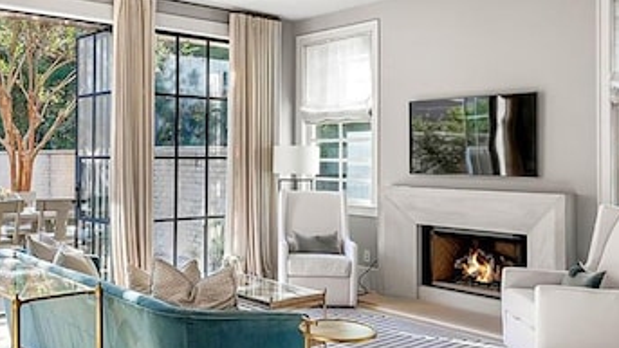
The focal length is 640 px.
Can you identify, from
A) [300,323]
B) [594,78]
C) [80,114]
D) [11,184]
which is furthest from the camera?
[11,184]

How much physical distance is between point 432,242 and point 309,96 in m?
2.09

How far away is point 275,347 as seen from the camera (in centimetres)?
292

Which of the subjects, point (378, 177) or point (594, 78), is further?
point (378, 177)

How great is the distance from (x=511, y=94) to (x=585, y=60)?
592 mm

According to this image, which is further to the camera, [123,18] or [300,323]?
[123,18]

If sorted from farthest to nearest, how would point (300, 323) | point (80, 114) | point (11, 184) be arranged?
1. point (11, 184)
2. point (80, 114)
3. point (300, 323)

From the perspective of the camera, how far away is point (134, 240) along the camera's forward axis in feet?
18.3

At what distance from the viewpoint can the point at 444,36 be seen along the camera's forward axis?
5.89m

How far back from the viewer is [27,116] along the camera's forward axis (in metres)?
9.90

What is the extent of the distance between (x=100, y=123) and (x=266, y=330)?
3617 mm

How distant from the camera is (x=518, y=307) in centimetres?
431

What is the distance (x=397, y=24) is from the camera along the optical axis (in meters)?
6.22

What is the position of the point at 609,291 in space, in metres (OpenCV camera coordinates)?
(1.73, 0.69, 3.99)

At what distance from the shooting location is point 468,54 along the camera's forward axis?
574 cm

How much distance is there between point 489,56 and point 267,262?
9.65ft

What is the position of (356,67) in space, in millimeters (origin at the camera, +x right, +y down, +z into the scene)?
(458, -1084, 6607)

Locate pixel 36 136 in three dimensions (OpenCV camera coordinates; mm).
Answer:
(-4607, -643, 10268)

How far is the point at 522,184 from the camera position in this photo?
5445mm

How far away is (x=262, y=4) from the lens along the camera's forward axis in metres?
6.37

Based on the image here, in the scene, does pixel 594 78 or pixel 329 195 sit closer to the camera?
pixel 594 78

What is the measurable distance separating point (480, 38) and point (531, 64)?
0.51 metres

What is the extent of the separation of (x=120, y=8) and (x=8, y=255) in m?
2.63
